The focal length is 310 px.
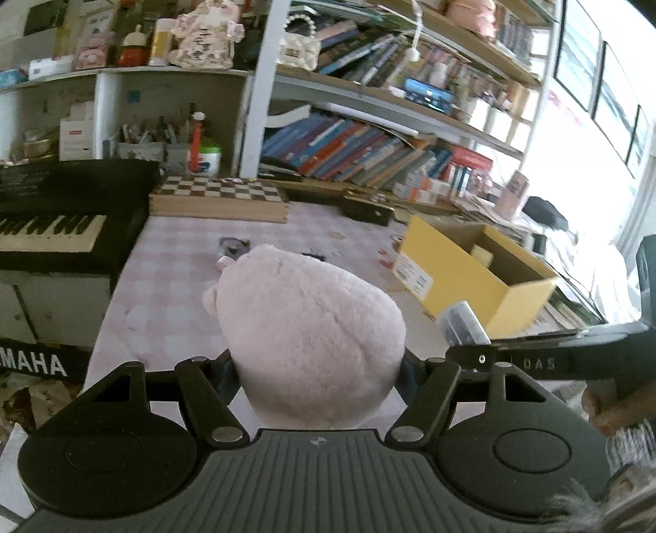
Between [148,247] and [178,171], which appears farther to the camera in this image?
[178,171]

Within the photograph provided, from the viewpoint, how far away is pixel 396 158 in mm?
857

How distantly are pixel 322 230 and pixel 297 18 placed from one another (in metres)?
0.516

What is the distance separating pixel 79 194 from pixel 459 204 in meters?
1.039

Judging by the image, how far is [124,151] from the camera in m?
0.673

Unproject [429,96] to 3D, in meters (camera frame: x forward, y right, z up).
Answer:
(0.714, 0.315, 0.491)

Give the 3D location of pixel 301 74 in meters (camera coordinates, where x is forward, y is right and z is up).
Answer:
(0.604, -0.036, 0.459)

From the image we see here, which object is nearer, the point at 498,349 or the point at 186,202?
the point at 498,349

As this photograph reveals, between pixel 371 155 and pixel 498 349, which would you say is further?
pixel 371 155

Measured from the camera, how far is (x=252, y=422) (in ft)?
0.814

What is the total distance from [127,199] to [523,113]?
4.142ft

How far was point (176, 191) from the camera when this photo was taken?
540 mm

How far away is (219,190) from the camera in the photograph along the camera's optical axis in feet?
1.935

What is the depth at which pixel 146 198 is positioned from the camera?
1.699 ft

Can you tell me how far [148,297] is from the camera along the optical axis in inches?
13.72

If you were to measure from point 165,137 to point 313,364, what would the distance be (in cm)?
85.0

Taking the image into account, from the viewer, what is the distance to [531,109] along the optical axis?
2.649 ft

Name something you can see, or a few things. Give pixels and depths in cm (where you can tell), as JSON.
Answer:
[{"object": "keyboard", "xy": [53, 230]}, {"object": "pink plush toy", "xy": [308, 324], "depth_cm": 10.7}]
